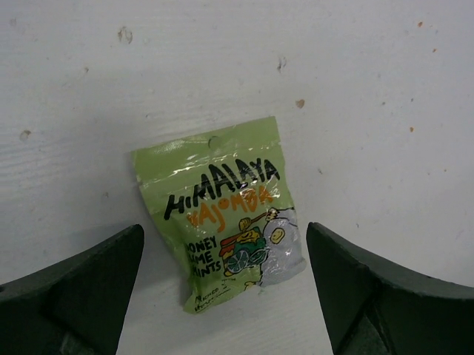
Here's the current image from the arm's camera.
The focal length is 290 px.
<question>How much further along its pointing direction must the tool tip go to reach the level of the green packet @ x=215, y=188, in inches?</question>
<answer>1.0 in</answer>
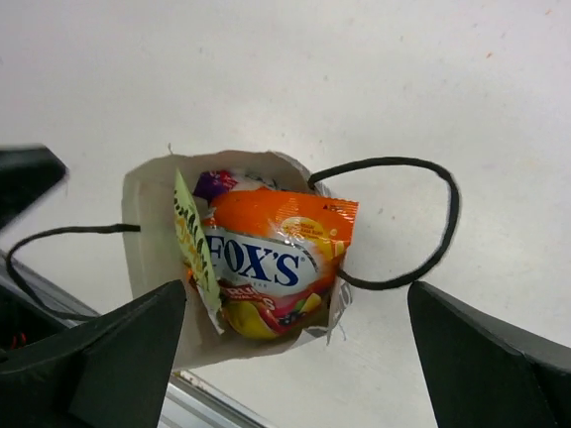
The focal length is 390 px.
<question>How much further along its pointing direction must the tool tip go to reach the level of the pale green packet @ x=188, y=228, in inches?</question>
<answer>2.9 in</answer>
